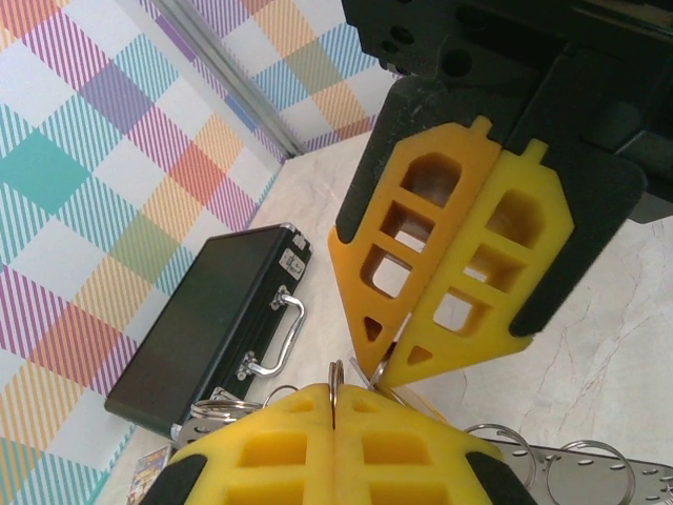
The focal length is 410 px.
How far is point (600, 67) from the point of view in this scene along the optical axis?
0.240ft

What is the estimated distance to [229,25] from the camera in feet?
2.491

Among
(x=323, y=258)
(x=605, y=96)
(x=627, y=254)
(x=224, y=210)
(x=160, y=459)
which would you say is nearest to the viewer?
(x=605, y=96)

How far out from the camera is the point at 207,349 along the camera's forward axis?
485 mm

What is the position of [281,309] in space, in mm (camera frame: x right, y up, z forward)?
(-64, -73, 540)

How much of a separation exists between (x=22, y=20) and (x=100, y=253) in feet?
1.121

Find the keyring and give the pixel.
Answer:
(332,377)

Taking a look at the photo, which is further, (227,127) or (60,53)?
(227,127)

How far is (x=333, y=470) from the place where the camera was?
6.1 cm

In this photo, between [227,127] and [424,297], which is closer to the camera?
[424,297]

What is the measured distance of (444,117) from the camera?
8.3 centimetres

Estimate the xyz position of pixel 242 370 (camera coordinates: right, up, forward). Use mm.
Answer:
(-103, -136, 481)

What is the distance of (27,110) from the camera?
570 mm

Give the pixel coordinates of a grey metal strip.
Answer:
(573,476)

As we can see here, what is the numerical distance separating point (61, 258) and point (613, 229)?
66.5 centimetres

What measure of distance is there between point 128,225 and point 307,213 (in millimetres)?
287

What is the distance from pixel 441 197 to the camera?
0.102 metres

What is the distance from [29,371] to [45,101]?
0.378 m

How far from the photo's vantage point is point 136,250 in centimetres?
66.2
